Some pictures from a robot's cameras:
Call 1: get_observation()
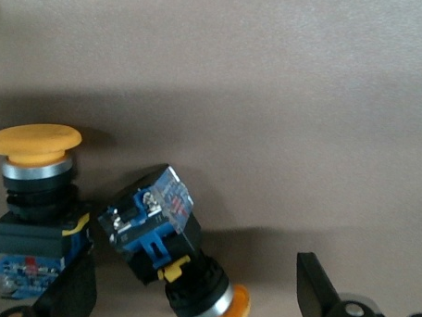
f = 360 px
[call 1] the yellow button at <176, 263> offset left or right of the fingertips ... 0.7 cm left
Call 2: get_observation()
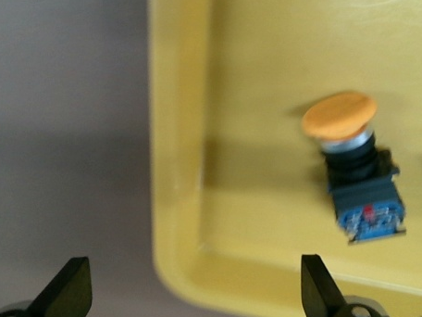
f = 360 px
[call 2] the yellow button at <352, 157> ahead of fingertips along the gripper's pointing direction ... 2.5 cm
